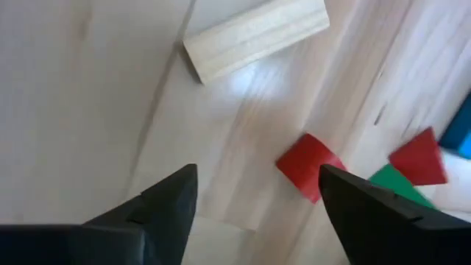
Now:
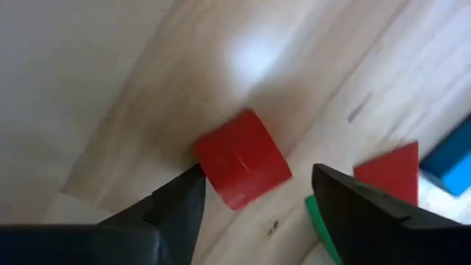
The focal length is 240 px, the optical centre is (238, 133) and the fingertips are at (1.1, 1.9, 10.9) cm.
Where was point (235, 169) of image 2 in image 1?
[307, 174]
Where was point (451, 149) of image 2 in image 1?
[460, 126]
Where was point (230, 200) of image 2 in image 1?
[310, 196]
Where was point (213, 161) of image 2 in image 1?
[291, 170]
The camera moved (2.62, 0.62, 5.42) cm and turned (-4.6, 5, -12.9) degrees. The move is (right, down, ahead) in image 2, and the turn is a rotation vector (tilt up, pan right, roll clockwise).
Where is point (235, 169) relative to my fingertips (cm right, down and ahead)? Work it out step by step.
In image 1: (307, 174)
Lens distortion: small
Without the rotation = (307, 174) rotated by (4.6, -5, 12.9) degrees = (276, 166)
Parallax in x = 276 − 235 = 41 px
Pixels from centre = 276 − 238 = 38 px
Depth = (focal length × move right − pixels from centre × move ahead) ÷ parallax = (240 × 2.62 − 38 × 5.42) ÷ 41 = (628.8 − 205.96) ÷ 41 = 422.84 ÷ 41 = 10.3 cm
Right of the camera = (x − centre x) × depth ÷ focal length = (235 − 238) × 10.3 ÷ 240 = -0.1 cm
Down from the camera = (y − centre y) × depth ÷ focal length = (169 − 133) × 10.3 ÷ 240 = 1.5 cm
From the fingertips = (right, down, depth) − fingertips = (-0.1, 1.5, 10.3) − (1.1, 1.9, 10.9) = (-1.2, -0.4, -0.6) cm
Between the fingers? yes
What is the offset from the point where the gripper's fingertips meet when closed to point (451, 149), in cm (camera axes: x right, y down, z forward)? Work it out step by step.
In image 1: (460, 126)
Lens distortion: small
Without the rotation = (460, 126) rotated by (4.6, -5, 12.9) degrees = (422, 152)
Parallax in x = 422 − 451 = -29 px
Pixels from centre = 422 − 238 = 184 px
Depth = (focal length × move right − pixels from centre × move ahead) ÷ parallax = (240 × 2.62 − 184 × 5.42) ÷ (-29) = (628.8 − 997.28) ÷ (-29) = -368.48 ÷ (-29) = 12.7 cm
Right of the camera = (x − centre x) × depth ÷ focal length = (451 − 238) × 12.7 ÷ 240 = 11.3 cm
Down from the camera = (y − centre y) × depth ÷ focal length = (149 − 133) × 12.7 ÷ 240 = 0.8 cm
From the fingertips = (right, down, depth) − fingertips = (11.3, 0.8, 12.7) − (1.1, 1.9, 10.9) = (10.2, -1.1, 1.8) cm
Between the fingers? no
